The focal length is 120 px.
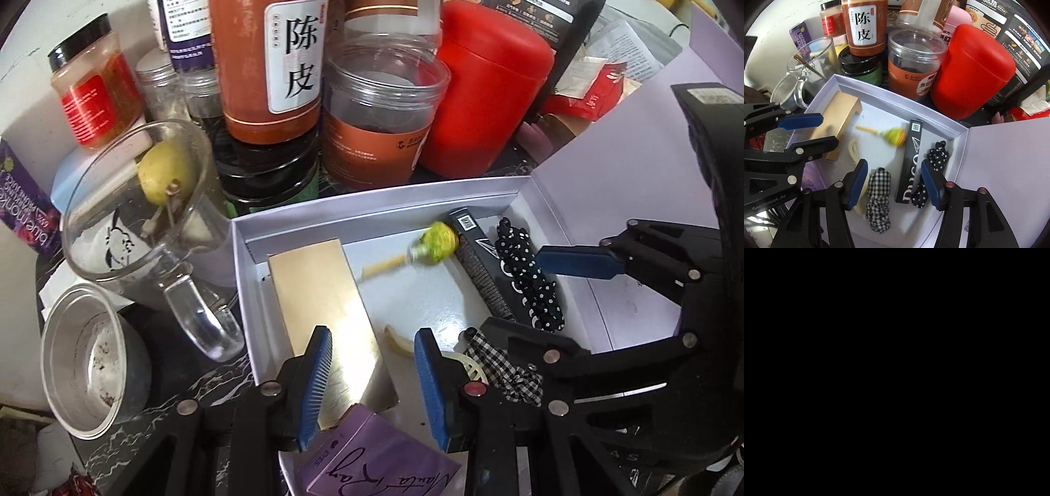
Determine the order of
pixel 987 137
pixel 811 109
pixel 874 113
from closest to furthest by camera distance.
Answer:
pixel 987 137, pixel 811 109, pixel 874 113

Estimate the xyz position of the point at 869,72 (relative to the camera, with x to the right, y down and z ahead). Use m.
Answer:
(-0.041, -0.091, 0.167)

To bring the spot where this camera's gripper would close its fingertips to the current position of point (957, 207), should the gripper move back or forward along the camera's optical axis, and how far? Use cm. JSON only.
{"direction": "back", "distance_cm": 7.9}

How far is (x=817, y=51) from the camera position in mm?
222

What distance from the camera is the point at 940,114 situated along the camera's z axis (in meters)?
0.142

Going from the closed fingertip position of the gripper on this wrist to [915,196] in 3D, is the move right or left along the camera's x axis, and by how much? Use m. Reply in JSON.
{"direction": "right", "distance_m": 0.025}

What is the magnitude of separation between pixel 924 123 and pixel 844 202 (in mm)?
150

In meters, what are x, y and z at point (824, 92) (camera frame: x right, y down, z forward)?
(-0.112, -0.060, 0.155)

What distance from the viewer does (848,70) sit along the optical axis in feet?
0.523

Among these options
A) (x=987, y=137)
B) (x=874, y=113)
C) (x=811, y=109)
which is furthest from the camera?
(x=874, y=113)

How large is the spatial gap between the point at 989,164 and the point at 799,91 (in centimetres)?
24.8

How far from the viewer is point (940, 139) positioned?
18.6 cm

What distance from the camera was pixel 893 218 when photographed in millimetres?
142

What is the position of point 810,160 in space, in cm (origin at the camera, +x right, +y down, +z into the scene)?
(-7.3, 2.6, 8.1)

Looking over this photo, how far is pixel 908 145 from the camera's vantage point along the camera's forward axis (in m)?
0.155

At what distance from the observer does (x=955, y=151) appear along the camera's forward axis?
14.6 cm

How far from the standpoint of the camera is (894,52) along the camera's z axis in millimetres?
128

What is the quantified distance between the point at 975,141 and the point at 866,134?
159mm

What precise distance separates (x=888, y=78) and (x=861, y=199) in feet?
0.644

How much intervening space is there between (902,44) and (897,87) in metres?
0.074

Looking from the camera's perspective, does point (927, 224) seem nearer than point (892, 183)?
Yes

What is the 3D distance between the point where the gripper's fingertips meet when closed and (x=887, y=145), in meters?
0.054

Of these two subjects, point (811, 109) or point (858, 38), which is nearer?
point (858, 38)

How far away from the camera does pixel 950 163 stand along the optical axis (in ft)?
0.477

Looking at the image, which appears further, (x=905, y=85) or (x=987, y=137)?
(x=905, y=85)

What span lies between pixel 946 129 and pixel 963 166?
62 mm

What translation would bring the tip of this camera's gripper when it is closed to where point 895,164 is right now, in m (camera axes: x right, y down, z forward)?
(0.001, 0.015, 0.042)
